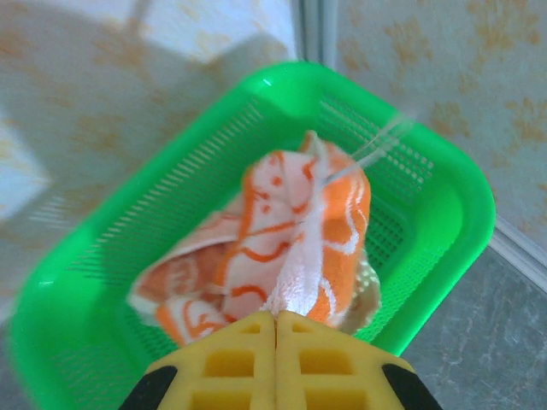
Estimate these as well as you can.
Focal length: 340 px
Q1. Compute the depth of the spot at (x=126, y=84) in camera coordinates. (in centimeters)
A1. Close to 32.5 centimeters.

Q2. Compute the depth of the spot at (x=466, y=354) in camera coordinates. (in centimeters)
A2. Close to 31.0 centimeters.

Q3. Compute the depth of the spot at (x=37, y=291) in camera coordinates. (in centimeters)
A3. Close to 28.7 centimeters.

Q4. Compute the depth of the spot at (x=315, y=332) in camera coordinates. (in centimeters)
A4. Close to 7.7 centimeters.

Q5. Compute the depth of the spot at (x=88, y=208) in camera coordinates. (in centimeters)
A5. Close to 39.8 centimeters.

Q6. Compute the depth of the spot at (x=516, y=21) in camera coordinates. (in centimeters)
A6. Close to 24.7 centimeters.

